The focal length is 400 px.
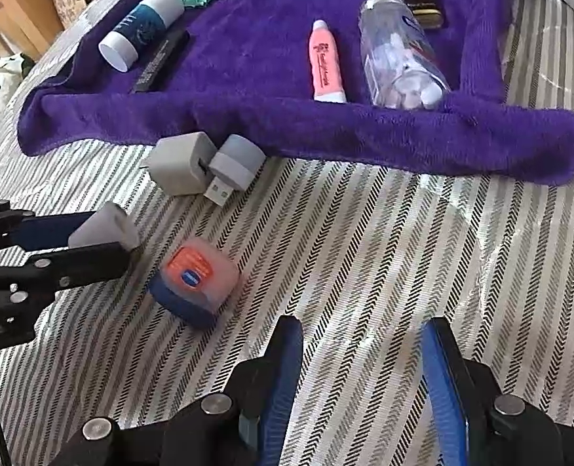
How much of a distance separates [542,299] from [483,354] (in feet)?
0.111

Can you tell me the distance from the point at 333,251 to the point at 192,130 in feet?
0.340

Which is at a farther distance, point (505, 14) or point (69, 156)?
point (69, 156)

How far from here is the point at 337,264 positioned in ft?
0.567

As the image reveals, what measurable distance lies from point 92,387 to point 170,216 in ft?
0.337

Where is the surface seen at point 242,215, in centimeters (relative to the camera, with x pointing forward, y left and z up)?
(20.1, 2.3, 0.8)

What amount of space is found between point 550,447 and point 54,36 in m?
1.099

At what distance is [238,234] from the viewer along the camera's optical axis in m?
0.196

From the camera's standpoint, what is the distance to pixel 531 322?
134 millimetres

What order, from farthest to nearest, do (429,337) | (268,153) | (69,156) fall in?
(69,156)
(268,153)
(429,337)

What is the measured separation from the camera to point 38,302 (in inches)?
5.79

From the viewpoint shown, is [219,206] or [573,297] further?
[219,206]

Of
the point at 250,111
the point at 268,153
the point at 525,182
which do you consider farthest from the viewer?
the point at 268,153

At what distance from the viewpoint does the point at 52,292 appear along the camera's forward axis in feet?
0.512

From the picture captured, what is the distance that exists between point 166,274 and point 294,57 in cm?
15.4

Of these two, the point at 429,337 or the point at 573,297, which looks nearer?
the point at 429,337

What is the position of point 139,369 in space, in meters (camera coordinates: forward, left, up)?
(0.180, 0.074, -0.065)

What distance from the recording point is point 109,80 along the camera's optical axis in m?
0.307

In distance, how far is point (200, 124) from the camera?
0.673ft

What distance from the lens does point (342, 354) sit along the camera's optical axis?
0.155 meters

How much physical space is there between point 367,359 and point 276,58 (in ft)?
0.624

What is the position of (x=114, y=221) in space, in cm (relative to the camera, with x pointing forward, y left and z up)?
(19.7, 9.1, 0.6)

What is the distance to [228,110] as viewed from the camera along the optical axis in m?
0.188
